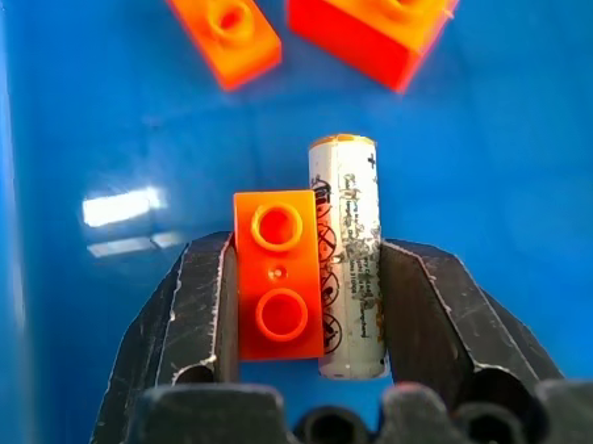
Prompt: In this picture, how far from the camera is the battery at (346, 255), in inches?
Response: 4.2 in

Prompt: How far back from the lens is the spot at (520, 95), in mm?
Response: 119 mm

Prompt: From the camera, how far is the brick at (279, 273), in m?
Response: 0.103 m

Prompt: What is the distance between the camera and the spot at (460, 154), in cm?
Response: 11.4 cm

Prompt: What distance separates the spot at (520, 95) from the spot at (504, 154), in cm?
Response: 1.6 cm

